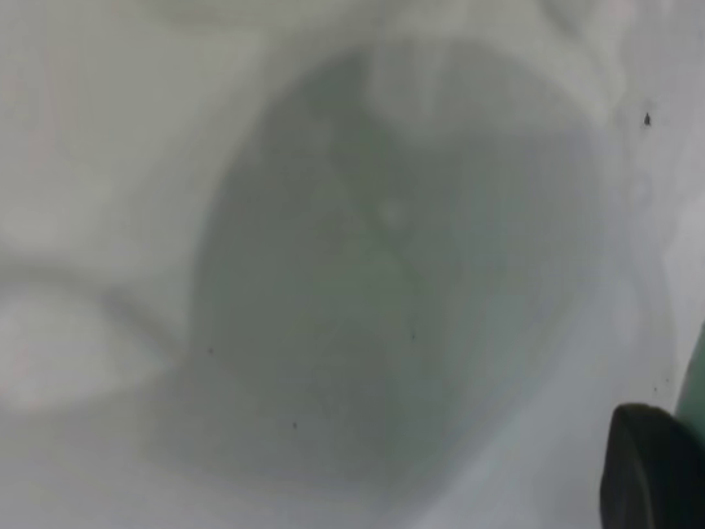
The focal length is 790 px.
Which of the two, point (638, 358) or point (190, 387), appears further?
point (638, 358)

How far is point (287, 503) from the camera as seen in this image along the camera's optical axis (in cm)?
21.3

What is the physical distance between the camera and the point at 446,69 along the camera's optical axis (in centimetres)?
25.2

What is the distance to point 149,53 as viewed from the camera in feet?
0.643

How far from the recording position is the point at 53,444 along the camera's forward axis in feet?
0.582

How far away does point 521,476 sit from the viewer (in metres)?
0.266

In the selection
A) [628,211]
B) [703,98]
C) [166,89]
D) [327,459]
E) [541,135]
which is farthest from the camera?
[703,98]

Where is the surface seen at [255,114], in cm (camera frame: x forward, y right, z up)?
(21.2, -2.6, 4.0)

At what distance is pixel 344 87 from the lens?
22.9cm

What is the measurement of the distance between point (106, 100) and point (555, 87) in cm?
16.0

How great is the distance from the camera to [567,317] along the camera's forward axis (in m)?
0.281

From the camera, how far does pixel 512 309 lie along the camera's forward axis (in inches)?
10.44

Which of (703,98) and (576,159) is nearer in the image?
(576,159)

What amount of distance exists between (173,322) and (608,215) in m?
0.175

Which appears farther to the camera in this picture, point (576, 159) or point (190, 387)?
point (576, 159)

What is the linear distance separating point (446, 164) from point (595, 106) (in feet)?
0.258

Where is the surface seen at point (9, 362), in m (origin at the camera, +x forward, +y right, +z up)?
(0.173, -0.074, -0.021)

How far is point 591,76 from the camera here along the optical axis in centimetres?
29.3

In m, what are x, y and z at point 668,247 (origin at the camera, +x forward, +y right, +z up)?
(0.318, 0.127, 0.007)

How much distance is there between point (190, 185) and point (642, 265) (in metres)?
0.188

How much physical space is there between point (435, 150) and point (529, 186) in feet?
0.142

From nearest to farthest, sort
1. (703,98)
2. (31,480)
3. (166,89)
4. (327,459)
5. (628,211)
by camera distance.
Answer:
(31,480) → (166,89) → (327,459) → (628,211) → (703,98)

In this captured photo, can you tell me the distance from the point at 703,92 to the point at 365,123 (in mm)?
179
